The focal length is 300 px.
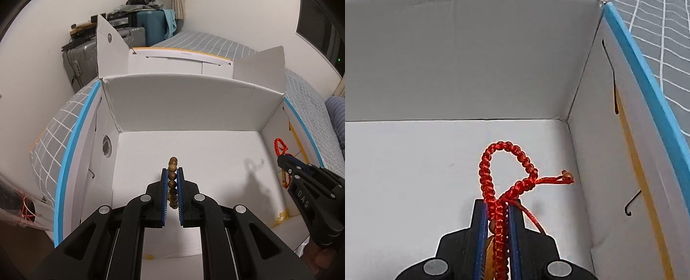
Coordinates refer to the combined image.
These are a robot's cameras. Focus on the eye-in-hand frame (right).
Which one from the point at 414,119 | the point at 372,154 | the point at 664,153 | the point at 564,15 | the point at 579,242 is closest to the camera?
the point at 664,153

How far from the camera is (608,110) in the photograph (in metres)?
0.174

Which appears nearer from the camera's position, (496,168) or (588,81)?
(588,81)

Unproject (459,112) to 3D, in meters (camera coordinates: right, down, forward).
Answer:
(-0.046, -0.022, 0.240)

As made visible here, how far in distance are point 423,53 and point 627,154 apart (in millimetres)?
141

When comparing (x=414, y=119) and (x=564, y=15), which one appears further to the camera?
(x=414, y=119)

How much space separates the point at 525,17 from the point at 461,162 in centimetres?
11.6

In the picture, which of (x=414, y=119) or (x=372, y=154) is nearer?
(x=372, y=154)

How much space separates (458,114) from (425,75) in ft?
0.161

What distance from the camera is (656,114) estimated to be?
122 mm

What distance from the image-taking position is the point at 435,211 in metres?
0.202

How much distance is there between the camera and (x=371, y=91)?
0.210m

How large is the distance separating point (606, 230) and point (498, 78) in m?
0.128

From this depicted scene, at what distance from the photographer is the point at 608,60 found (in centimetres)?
16.9

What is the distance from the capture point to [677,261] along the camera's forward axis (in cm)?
10.2

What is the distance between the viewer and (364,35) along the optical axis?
16.9 cm

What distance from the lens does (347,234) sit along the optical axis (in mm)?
181

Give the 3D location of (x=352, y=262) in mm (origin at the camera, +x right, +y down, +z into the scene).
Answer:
(-111, 84, 171)

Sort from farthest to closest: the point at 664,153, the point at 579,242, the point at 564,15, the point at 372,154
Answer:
the point at 372,154, the point at 579,242, the point at 564,15, the point at 664,153

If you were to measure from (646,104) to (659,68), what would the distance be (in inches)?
9.56

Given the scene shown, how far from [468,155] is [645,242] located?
0.146 metres

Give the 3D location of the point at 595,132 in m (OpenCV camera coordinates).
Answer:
(0.052, -0.005, 0.197)

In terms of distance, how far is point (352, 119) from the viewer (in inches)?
9.12
